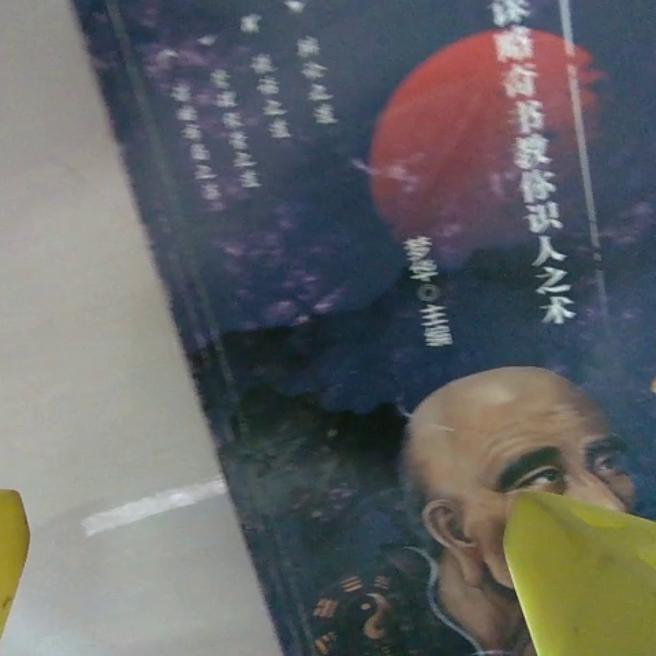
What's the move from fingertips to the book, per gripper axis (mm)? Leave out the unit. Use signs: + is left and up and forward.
(-27, 48, 27)

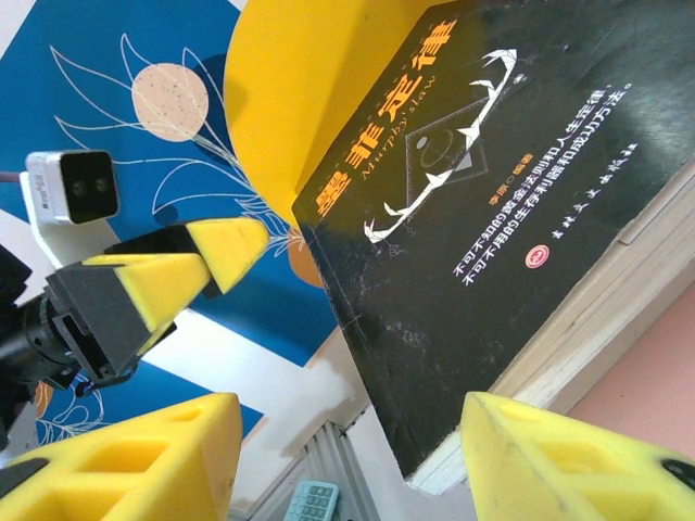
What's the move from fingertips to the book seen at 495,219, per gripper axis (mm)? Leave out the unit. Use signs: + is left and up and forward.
(-47, 22, 61)

